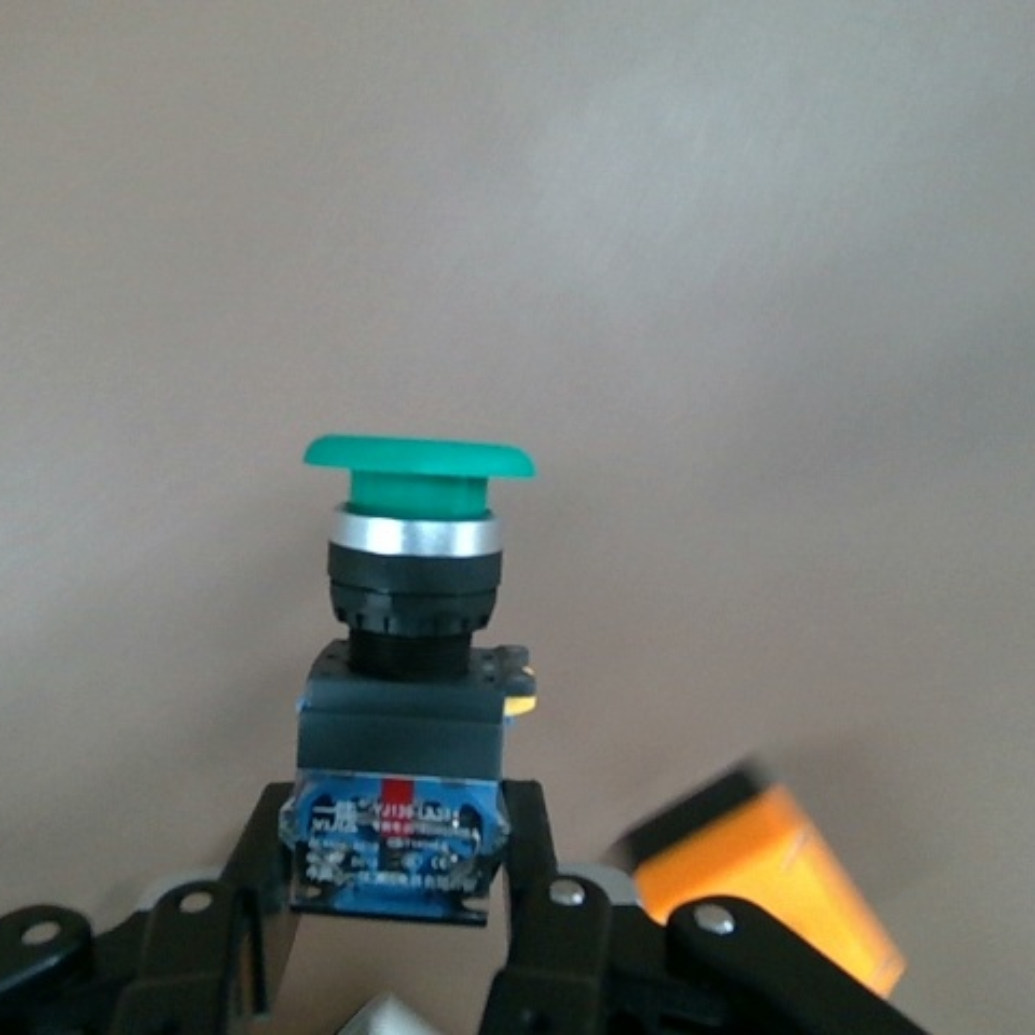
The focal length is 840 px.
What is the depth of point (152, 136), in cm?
33.0
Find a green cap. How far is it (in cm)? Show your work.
Pixel: (415, 458)
Edge pixels: (416, 516), (420, 441)
Apparent size = √((420 - 416)² + (516 - 441)²) = 75 px
Real size ≈ 1.2 cm
Depth = focal length × real size / apparent size = 840 × 1.2 / 75 = 13.4 cm
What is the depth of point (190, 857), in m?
0.390
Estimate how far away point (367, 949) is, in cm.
39.6
